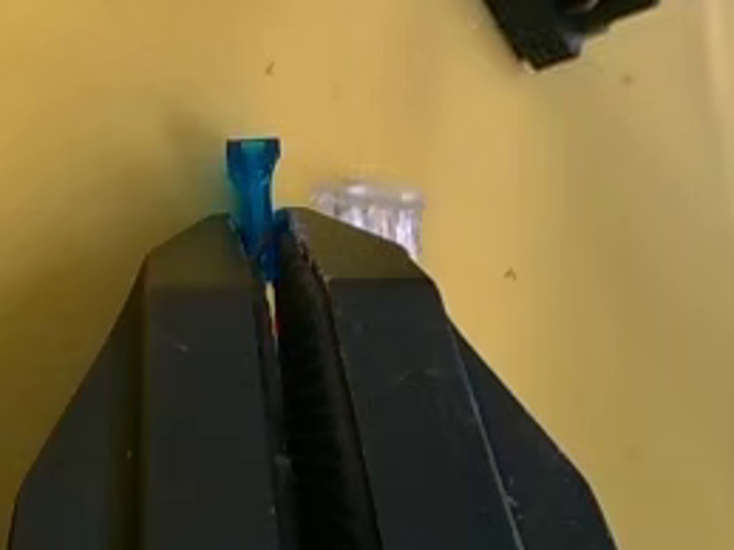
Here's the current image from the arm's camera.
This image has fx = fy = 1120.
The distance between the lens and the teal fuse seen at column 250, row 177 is 0.102 meters.
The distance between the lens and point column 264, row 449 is 0.066 meters.
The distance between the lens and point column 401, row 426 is 0.069 meters.
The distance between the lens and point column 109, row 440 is 0.068 meters.
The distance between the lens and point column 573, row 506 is 0.069 meters.
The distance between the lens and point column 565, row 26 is 0.202 meters.
